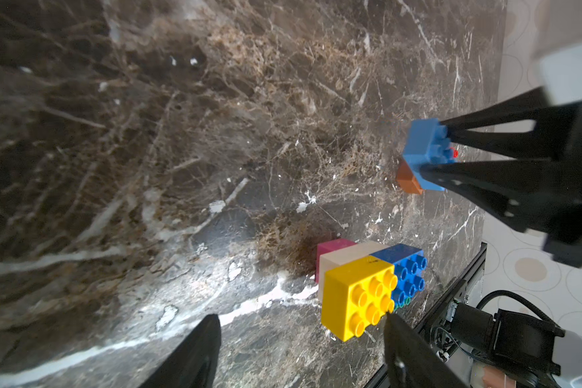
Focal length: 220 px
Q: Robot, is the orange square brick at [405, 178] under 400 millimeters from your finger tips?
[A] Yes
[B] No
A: [A]
